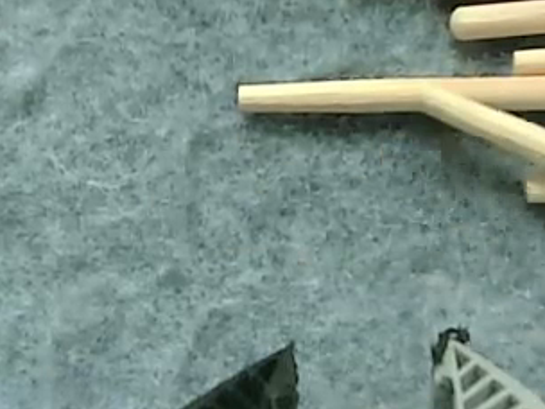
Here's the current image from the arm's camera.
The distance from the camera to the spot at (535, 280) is 5.1 inches.
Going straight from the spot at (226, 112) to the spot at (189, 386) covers 1.9 inches.
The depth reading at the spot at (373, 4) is 5.5 inches.
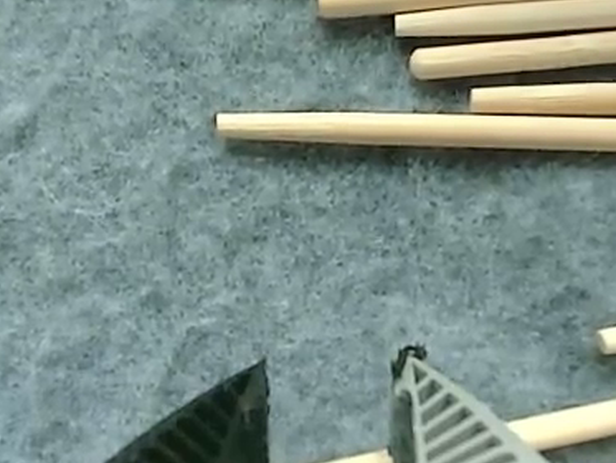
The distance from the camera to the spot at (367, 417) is 5.1 inches.
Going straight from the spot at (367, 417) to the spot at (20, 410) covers 2.5 inches.
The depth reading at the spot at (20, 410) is 5.3 inches.
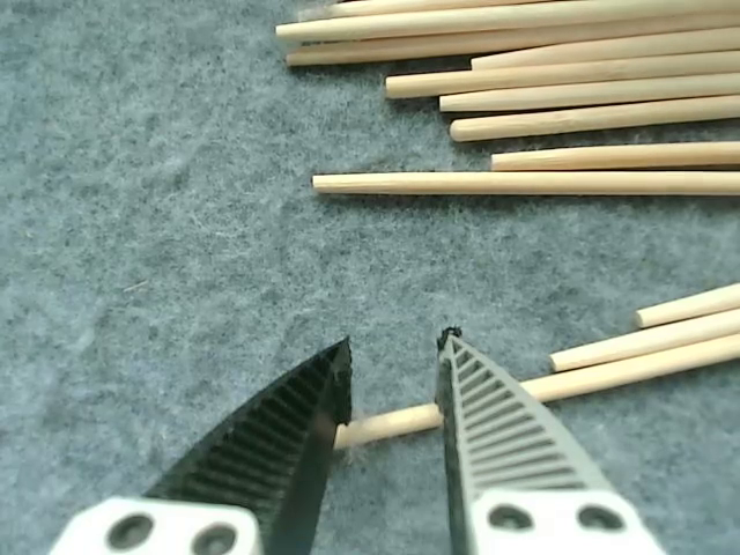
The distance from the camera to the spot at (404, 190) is 5.3 inches.
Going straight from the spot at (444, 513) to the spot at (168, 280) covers 3.6 inches.
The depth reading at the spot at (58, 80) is 5.8 inches.
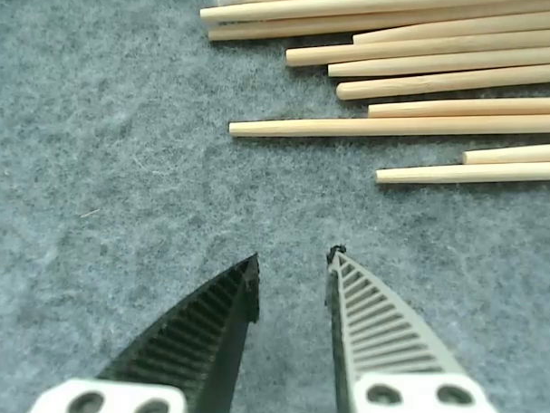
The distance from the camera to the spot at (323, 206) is 5.3 inches.
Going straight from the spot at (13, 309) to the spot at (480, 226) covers 6.2 inches.
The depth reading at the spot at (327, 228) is 5.3 inches.
